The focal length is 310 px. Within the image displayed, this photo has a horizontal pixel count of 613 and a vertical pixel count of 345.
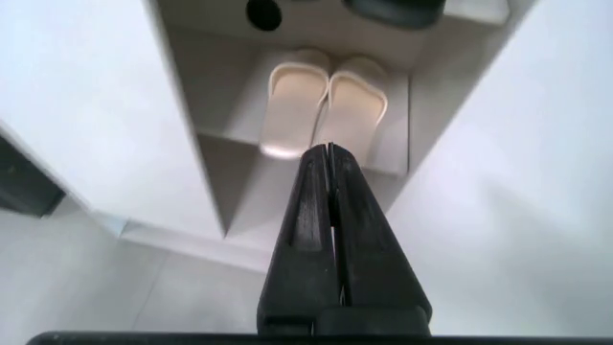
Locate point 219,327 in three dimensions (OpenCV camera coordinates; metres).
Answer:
(-0.187, 0.342, 0.682)

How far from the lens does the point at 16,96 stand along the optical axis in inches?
13.68

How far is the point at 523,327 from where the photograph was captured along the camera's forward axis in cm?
72.4

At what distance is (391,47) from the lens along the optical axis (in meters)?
0.519

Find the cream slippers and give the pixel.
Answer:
(326, 96)

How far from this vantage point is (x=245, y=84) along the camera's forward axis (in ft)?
1.721

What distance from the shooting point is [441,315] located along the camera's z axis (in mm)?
720

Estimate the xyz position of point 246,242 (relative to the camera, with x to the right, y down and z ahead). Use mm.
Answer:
(-119, 146, 638)

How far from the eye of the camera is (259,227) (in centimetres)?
65.4

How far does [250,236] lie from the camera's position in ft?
2.116

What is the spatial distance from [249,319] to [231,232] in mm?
208

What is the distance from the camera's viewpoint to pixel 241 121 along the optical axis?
492 millimetres
